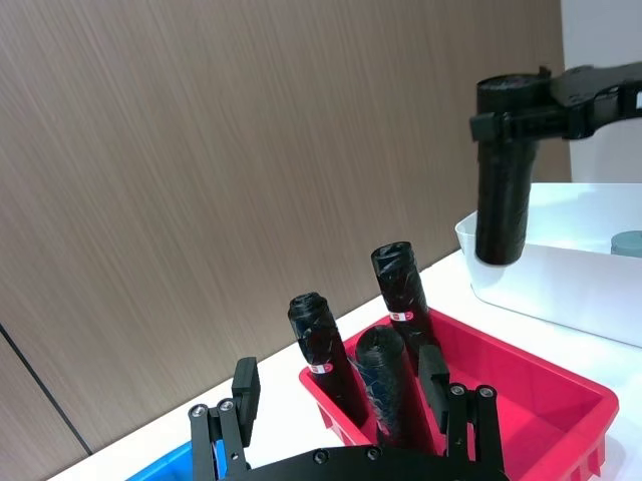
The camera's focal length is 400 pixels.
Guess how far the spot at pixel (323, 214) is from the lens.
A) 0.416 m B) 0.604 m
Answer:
B)
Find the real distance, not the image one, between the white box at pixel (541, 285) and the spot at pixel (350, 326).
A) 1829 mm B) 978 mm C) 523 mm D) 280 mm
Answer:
D)
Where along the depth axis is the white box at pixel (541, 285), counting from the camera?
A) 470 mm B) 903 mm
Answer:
A)
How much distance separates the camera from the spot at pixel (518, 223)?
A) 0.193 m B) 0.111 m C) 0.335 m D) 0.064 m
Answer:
C)
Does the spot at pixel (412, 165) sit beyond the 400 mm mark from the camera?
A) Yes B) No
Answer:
A)
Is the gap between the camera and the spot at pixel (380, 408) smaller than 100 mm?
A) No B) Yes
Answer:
A)
